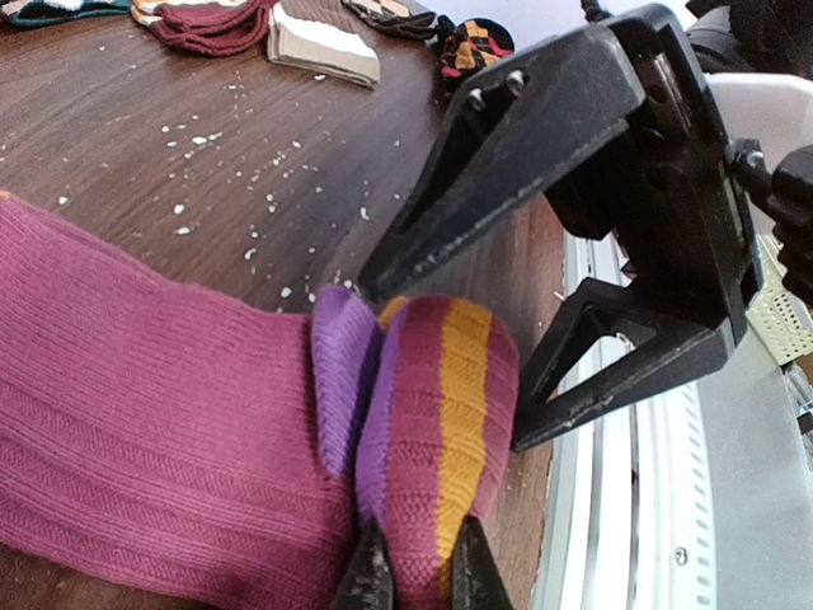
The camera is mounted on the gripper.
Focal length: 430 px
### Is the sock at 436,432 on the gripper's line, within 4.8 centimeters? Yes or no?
yes

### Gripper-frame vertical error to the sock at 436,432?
Up 2.8 centimeters.

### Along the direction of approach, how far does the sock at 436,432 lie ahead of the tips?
About 0.7 centimeters.

